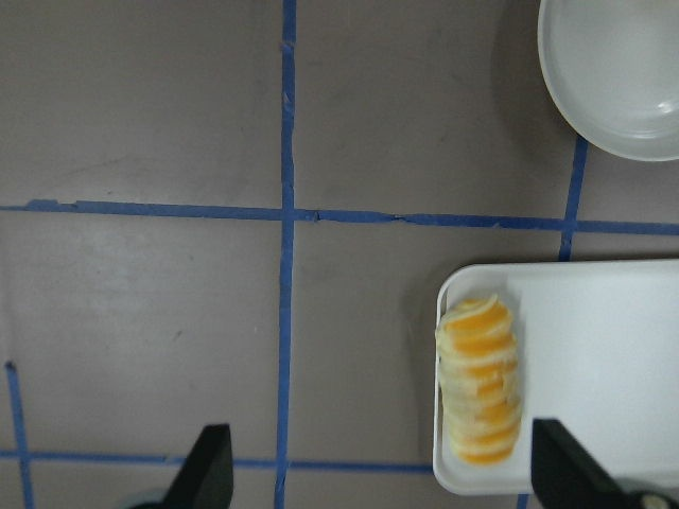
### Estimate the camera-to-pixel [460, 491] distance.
approximately 45.9 centimetres

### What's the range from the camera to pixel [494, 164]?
approximately 39.7 centimetres

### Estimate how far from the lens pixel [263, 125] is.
approximately 38.6 centimetres

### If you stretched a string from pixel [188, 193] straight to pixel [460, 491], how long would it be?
approximately 36.4 centimetres

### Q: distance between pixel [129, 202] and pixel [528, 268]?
approximately 33.5 centimetres

